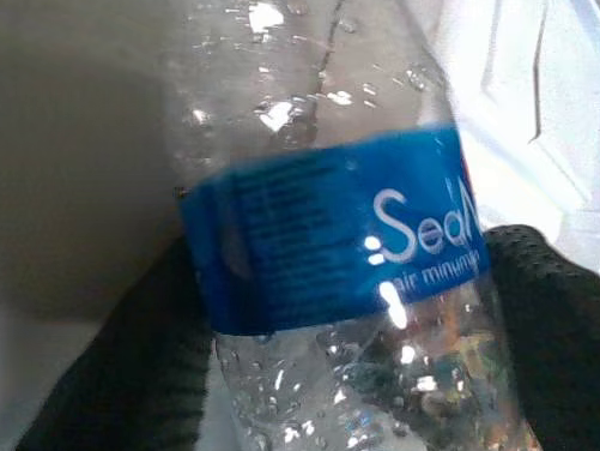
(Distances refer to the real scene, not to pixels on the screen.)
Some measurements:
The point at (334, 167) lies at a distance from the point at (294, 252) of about 0.5 inches.
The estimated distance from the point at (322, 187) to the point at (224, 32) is 1.3 inches.
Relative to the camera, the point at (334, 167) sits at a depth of 2.8 inches.
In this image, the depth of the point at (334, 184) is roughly 2.8 inches.
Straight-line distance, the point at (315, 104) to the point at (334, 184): 0.6 inches.
